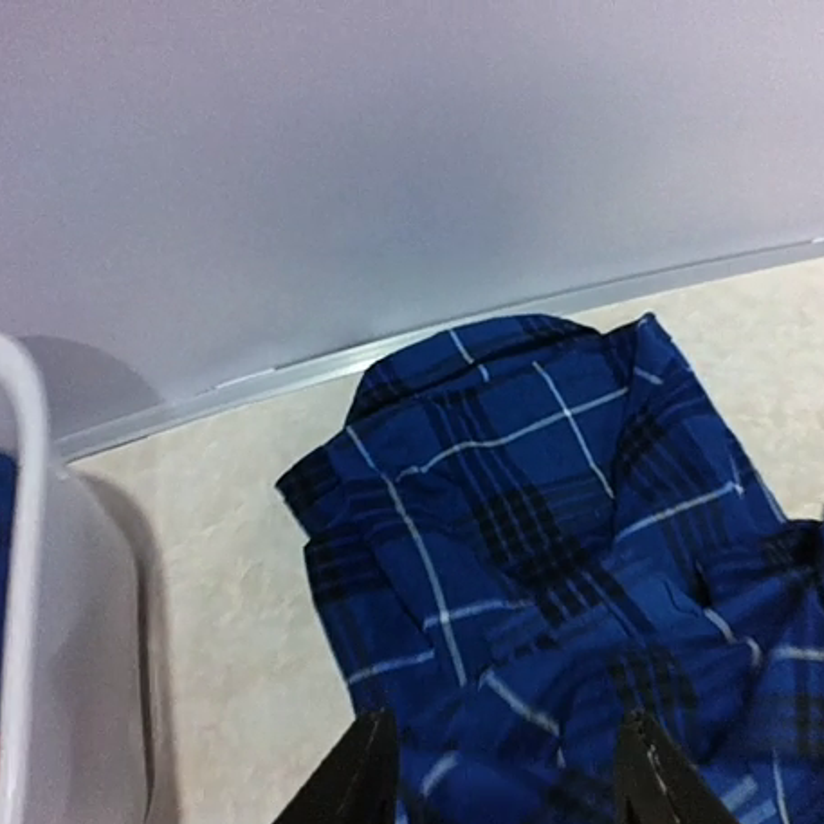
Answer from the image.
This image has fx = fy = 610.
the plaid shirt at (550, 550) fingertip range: 22 cm.
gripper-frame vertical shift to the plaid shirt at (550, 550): 11 cm down.
